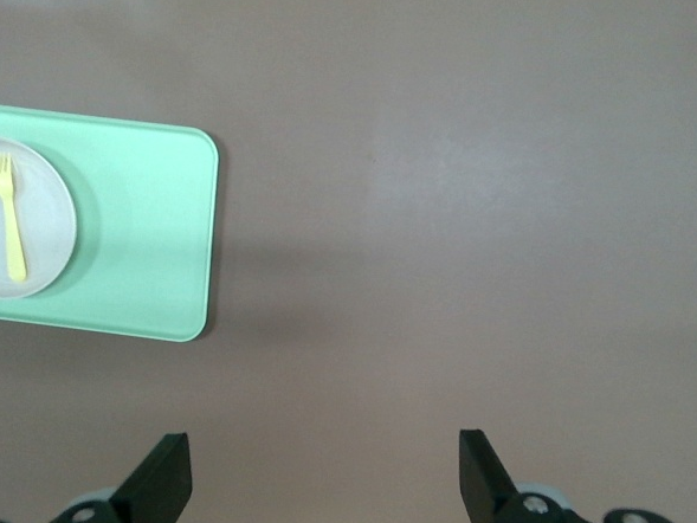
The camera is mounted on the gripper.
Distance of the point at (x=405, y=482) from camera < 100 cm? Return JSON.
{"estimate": true}
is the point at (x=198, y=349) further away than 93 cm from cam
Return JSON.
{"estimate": false}
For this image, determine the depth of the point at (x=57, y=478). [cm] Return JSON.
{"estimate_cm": 62.2}
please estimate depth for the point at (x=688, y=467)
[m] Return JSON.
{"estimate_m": 0.572}
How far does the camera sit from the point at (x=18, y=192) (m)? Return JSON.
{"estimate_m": 0.571}
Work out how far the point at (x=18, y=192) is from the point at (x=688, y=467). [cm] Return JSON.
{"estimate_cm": 91.8}
